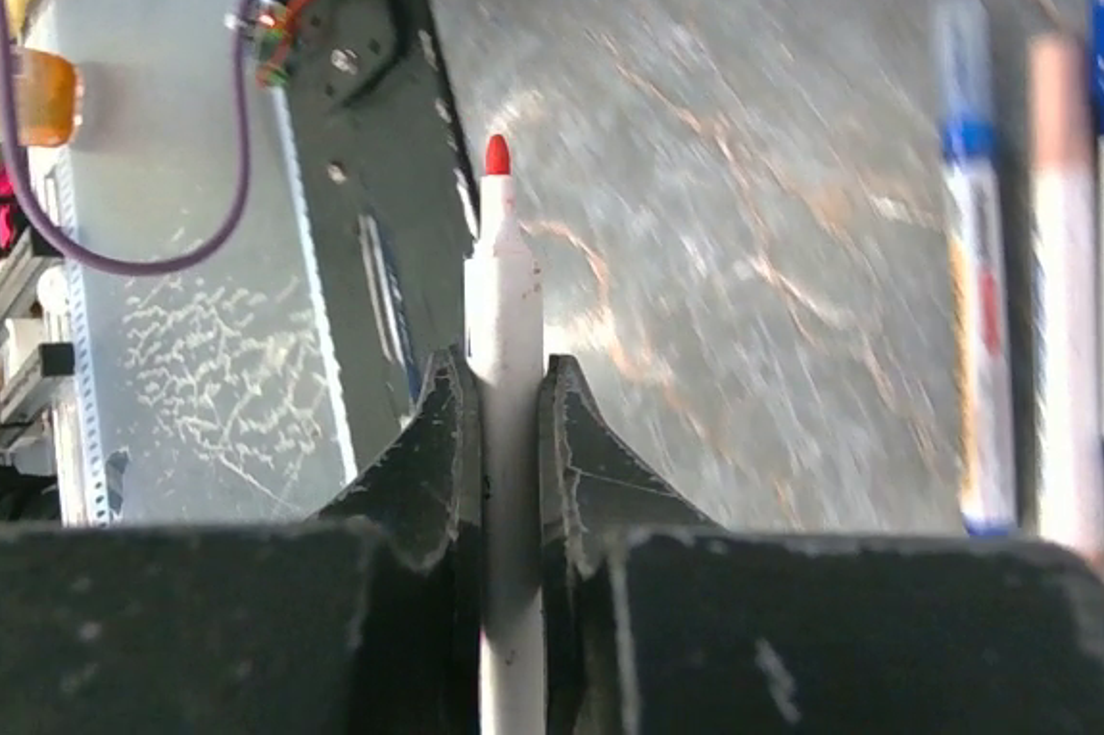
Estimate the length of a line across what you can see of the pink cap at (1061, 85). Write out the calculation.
Physical size ≈ 3.0 cm
Opposite edges: (1061, 35), (1061, 167)
Apparent size = 167 − 35 = 132 px
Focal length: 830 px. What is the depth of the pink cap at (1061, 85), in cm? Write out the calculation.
Depth = focal length × physical size / apparent size = 830 × 3.0 / 132 = 18.9 cm
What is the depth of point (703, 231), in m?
0.266
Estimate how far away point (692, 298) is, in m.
0.268
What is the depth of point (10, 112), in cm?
37.9
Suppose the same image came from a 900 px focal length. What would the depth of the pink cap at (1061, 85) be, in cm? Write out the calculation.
Depth = focal length × physical size / apparent size = 900 × 3.0 / 132 = 20.5 cm
